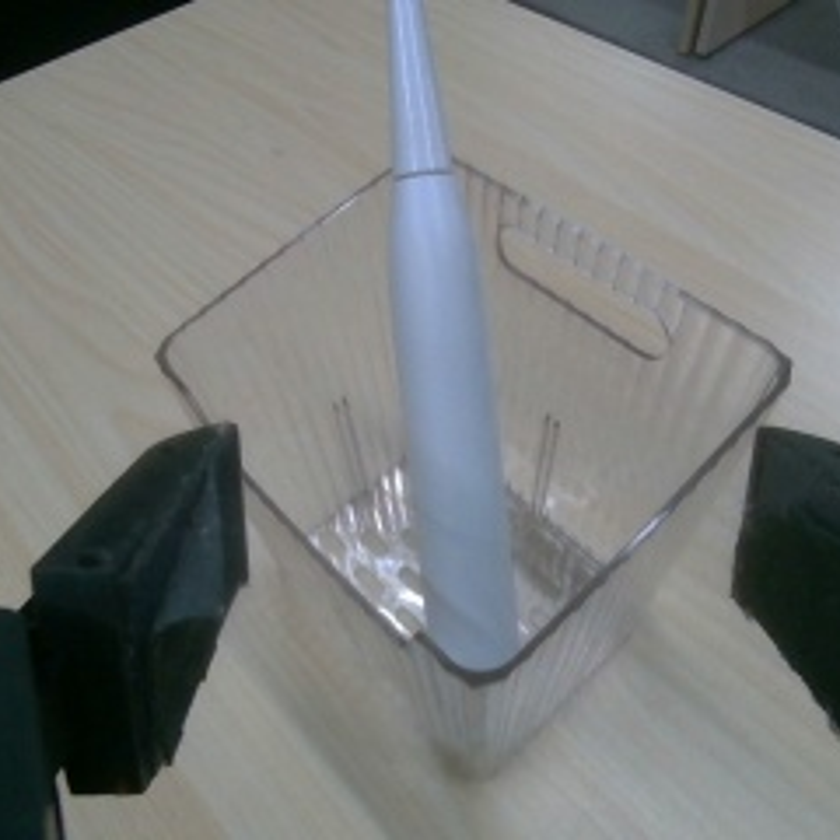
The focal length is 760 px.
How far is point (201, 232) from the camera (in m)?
0.363
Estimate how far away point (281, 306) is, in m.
0.193
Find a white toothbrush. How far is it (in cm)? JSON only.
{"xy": [446, 421], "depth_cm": 17.2}
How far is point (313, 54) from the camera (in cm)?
45.7
